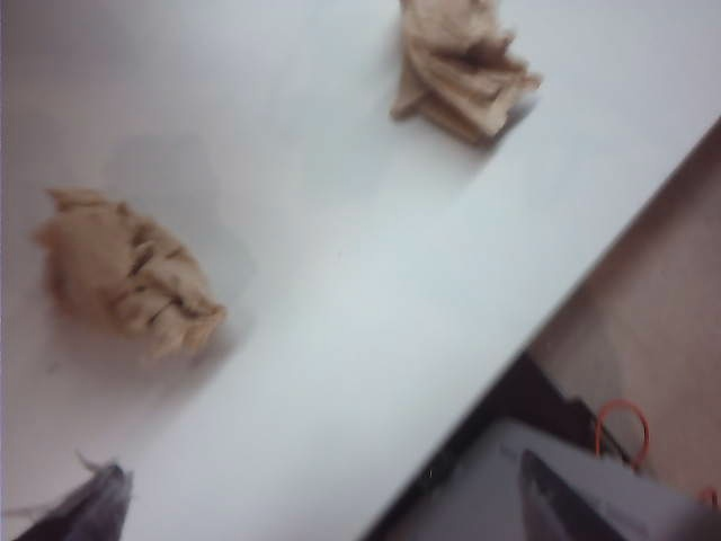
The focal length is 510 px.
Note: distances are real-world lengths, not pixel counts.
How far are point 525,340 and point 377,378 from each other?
0.247ft

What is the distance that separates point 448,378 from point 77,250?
0.160 metres

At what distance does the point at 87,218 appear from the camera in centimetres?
16.7

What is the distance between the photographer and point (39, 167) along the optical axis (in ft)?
0.667

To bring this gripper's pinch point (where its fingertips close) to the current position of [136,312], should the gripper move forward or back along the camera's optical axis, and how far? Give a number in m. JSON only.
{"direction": "forward", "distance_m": 0.079}

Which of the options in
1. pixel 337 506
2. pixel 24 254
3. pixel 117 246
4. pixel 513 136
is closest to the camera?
pixel 117 246

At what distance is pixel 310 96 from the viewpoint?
0.746 ft

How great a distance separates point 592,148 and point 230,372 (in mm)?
204

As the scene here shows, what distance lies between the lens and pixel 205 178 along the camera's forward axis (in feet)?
0.711

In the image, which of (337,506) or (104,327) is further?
(337,506)

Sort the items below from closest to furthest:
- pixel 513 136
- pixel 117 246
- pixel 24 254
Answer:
1. pixel 117 246
2. pixel 24 254
3. pixel 513 136

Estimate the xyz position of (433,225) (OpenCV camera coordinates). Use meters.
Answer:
(0.029, -0.021, 0.239)

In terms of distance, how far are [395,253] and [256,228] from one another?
0.063 m

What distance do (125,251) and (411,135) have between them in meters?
0.132

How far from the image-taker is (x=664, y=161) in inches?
10.51

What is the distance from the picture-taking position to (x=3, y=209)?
0.200m

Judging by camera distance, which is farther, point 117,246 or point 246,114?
point 246,114

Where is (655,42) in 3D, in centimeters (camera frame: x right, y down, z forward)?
(14.8, -11.9, 26.7)

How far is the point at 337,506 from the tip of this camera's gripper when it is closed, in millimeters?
146

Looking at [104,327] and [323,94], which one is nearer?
[104,327]

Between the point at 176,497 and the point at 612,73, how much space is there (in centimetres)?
28.4

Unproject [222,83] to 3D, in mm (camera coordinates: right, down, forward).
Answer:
(-63, -80, 219)

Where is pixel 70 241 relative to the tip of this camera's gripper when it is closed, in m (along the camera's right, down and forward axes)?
(-0.087, -0.048, 0.070)

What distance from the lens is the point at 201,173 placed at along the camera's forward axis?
21.6cm

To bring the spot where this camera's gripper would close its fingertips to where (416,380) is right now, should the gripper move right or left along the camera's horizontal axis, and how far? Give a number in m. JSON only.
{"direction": "right", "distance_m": 0.030}

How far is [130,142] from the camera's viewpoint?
0.691 ft

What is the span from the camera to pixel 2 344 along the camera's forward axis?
0.650 ft
